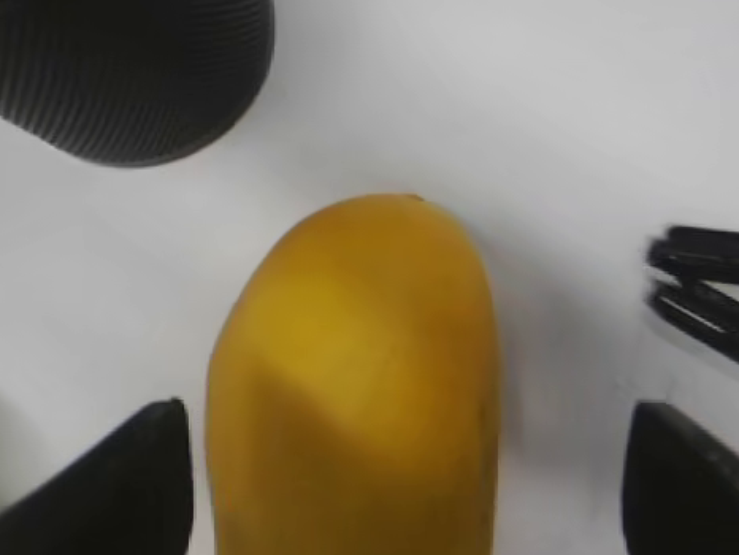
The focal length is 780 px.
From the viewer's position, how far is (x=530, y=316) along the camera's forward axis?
7.81 inches

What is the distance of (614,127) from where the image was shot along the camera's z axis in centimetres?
20.2

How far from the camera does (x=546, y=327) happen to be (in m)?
0.198

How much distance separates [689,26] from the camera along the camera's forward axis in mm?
204

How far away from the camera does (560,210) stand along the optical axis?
7.91 inches

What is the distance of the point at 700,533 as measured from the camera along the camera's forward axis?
0.094 metres

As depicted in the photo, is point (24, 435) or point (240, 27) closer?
point (240, 27)

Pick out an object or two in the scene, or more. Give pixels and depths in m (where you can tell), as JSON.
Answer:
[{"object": "mango", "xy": [357, 421]}, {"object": "pen holder", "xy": [86, 24], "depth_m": 0.127}]

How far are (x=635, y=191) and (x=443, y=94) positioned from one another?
0.184 feet

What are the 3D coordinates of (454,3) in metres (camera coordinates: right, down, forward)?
(0.023, -0.074, 0.209)

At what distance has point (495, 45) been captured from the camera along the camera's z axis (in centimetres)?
20.7

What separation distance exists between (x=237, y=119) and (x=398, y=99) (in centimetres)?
4.3

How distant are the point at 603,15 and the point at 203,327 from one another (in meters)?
0.134

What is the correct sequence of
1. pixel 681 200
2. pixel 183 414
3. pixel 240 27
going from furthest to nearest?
pixel 681 200
pixel 240 27
pixel 183 414

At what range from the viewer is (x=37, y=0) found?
116 mm

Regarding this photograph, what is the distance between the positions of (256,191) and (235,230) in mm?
12

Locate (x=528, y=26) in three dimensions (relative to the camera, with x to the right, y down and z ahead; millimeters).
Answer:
(43, -68, 207)

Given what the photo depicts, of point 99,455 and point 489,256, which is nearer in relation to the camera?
point 99,455
